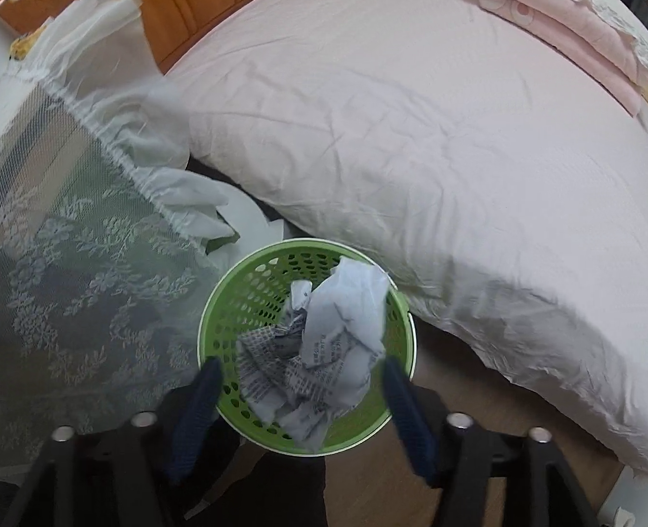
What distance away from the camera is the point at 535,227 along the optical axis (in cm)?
37.4

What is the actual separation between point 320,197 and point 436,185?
0.572ft

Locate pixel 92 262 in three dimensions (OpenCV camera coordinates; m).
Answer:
(-0.237, -0.007, 0.239)

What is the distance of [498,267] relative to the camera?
366 mm

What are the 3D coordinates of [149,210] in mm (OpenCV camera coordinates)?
(-174, -56, 260)

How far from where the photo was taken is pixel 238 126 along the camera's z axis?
467 mm

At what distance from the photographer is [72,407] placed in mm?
269

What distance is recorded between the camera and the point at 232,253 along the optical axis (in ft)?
1.449

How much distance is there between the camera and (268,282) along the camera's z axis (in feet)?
1.455

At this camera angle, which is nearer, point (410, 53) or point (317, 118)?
point (317, 118)

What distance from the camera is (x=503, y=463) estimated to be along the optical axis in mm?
64

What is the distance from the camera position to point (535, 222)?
376 mm

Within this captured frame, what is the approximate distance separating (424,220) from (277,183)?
230mm

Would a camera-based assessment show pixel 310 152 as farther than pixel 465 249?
Yes

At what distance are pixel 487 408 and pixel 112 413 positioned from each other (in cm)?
101.1

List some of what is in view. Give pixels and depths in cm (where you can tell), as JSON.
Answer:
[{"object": "bed", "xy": [446, 114], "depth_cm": 44.1}, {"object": "green basket", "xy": [225, 307], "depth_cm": 38.1}, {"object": "crumpled newspaper", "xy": [321, 350]}]

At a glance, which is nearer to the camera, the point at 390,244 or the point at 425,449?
the point at 425,449

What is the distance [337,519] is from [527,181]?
108.6 centimetres
